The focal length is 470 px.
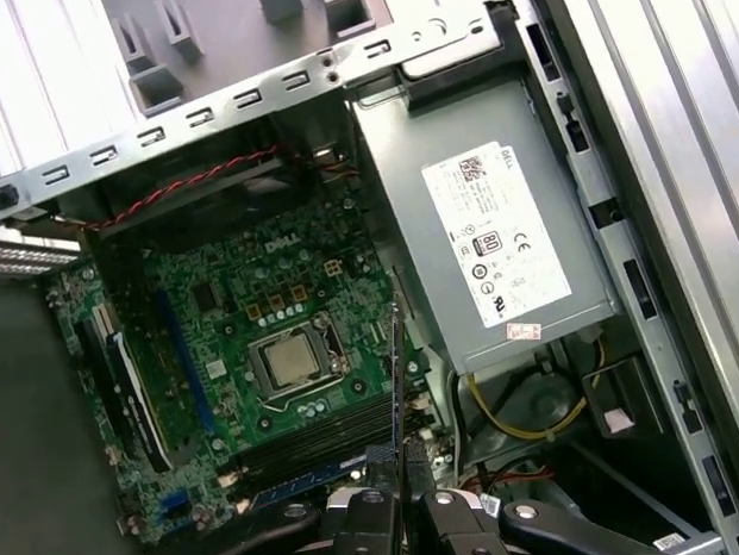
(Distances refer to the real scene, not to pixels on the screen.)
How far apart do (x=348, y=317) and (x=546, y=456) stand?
18.0cm

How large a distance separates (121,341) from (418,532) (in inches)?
9.33

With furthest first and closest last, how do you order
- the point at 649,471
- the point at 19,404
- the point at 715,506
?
1. the point at 19,404
2. the point at 649,471
3. the point at 715,506

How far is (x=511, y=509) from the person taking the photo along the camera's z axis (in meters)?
0.105

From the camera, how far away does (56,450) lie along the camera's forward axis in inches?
12.12

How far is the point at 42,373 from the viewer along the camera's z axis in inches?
12.67

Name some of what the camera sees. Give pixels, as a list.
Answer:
- ram (398, 370)

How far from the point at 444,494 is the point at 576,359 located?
268 millimetres

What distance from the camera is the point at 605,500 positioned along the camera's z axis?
0.276m

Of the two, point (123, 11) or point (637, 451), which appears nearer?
point (637, 451)

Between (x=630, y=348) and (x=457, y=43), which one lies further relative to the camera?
(x=630, y=348)

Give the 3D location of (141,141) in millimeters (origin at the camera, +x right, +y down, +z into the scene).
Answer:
(-97, -58, 200)

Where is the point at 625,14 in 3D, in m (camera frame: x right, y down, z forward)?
(0.110, -0.113, 0.201)

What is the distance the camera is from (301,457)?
346 mm

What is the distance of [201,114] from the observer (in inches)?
7.89

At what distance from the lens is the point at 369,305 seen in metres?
0.354

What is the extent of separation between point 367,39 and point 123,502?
13.68 inches

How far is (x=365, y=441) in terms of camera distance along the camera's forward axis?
345mm
